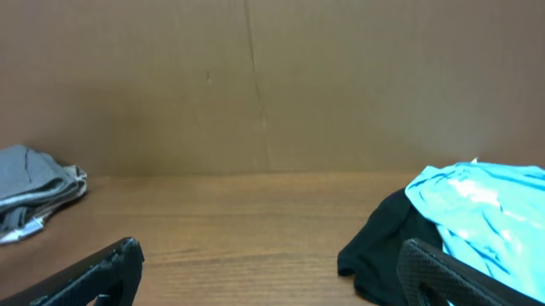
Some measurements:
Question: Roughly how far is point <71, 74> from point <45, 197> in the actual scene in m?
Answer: 0.276 m

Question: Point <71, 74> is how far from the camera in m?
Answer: 0.616 m

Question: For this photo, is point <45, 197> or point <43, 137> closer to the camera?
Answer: point <45, 197>

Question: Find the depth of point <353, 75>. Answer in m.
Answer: 0.544 m

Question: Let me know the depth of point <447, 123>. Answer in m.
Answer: 0.565 m

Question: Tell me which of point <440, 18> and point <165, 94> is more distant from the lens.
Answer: point <165, 94>

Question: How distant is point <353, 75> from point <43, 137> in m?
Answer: 0.784 m

